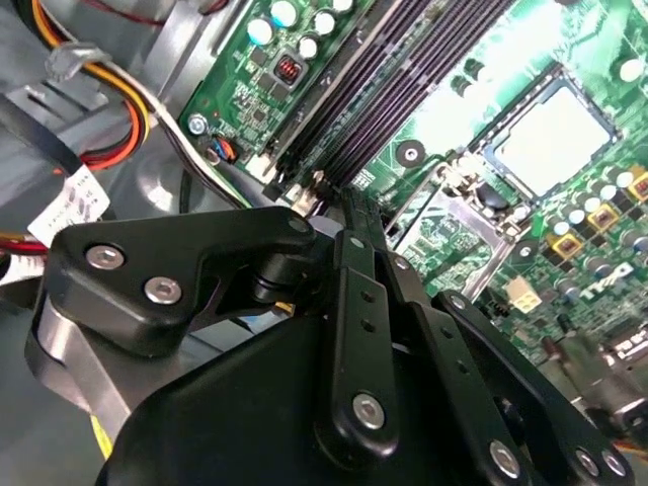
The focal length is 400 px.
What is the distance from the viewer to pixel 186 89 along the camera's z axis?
0.15 m

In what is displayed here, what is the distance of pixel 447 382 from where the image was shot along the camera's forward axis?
0.257 ft

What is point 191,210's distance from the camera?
0.19m

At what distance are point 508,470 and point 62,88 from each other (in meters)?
0.19

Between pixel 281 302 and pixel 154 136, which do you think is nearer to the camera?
pixel 281 302

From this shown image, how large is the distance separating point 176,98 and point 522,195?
5.80 inches

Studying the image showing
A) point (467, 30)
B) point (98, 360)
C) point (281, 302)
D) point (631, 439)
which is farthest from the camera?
point (631, 439)

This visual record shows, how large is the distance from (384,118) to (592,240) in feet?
0.38

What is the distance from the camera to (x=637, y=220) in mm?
178

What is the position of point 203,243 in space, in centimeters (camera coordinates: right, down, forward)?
(-2.6, 0.1, 8.8)

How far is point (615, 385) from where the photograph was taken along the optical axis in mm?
190

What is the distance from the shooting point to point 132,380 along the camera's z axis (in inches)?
2.62

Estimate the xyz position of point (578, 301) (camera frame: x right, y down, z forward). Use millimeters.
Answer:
(131, 31, 203)

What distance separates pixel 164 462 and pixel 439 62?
0.464 ft

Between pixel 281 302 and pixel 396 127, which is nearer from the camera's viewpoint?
pixel 281 302

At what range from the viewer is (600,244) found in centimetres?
18.5

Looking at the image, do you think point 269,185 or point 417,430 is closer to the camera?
point 417,430

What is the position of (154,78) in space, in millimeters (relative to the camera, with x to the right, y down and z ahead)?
(-65, -62, 153)

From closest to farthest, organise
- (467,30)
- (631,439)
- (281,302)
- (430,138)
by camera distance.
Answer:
(281,302) → (467,30) → (430,138) → (631,439)

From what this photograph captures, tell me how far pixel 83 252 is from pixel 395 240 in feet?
0.44

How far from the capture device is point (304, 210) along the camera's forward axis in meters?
0.16

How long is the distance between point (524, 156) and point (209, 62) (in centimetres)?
12.7

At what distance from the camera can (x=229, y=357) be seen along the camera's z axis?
0.07 m
